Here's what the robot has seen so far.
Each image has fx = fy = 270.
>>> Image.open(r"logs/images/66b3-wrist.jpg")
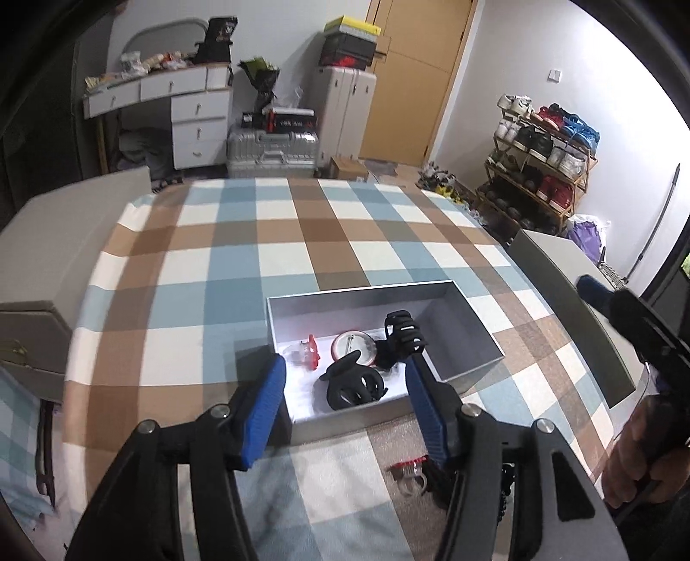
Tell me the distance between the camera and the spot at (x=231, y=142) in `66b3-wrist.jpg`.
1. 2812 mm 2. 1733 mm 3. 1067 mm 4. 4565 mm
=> 3. 1067 mm
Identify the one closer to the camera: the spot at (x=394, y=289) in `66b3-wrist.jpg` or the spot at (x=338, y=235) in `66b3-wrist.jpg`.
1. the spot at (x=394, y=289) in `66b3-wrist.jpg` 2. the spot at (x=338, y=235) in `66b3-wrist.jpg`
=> 1. the spot at (x=394, y=289) in `66b3-wrist.jpg`
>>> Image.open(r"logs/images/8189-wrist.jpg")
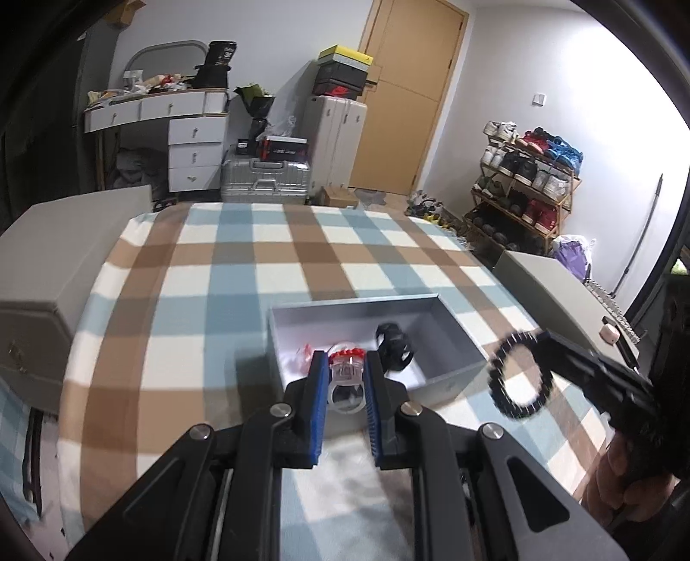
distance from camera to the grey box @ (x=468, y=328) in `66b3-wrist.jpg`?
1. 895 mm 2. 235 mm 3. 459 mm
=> 2. 235 mm
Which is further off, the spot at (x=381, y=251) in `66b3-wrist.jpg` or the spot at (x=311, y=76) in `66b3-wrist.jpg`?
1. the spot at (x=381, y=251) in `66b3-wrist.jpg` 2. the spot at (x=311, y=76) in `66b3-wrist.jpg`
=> 2. the spot at (x=311, y=76) in `66b3-wrist.jpg`
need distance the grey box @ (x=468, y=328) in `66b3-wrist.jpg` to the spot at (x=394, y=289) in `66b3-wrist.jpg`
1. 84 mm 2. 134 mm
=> 1. 84 mm
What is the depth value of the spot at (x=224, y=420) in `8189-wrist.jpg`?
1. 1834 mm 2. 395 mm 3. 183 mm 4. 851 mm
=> 3. 183 mm
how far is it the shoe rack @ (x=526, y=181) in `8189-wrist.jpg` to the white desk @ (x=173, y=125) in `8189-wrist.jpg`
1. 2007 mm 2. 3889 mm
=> 1. 2007 mm
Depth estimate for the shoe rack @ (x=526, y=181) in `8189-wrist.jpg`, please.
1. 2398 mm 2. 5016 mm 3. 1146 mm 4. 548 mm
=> 3. 1146 mm
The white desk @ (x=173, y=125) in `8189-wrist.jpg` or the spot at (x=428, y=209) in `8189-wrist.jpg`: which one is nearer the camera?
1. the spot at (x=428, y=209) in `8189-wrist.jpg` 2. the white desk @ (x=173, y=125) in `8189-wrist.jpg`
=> 2. the white desk @ (x=173, y=125) in `8189-wrist.jpg`
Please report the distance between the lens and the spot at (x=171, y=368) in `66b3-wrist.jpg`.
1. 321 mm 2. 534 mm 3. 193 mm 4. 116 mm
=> 3. 193 mm
